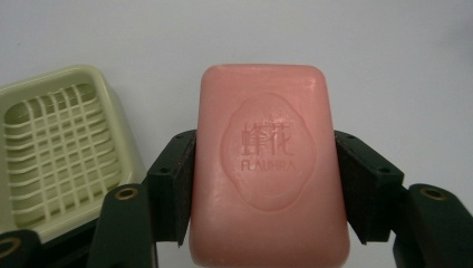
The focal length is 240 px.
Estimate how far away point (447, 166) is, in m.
0.199
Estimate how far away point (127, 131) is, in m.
0.179
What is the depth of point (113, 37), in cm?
25.0
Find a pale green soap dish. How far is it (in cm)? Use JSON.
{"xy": [69, 156], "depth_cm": 16.9}
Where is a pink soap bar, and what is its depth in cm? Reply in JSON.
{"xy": [268, 219], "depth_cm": 6.8}
